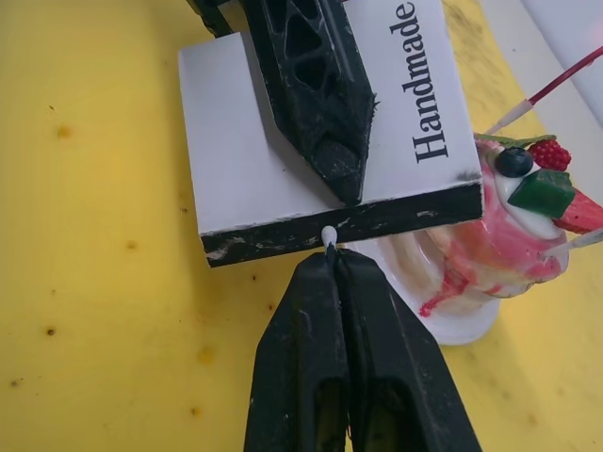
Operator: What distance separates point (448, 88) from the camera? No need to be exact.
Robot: About 10 centimetres
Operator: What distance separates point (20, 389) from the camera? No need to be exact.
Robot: About 11 centimetres
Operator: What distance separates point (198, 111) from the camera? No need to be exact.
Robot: About 11 centimetres
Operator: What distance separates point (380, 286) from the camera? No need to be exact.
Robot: About 8 centimetres
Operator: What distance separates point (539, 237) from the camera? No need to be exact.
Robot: About 15 centimetres
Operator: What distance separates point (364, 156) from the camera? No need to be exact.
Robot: About 9 centimetres
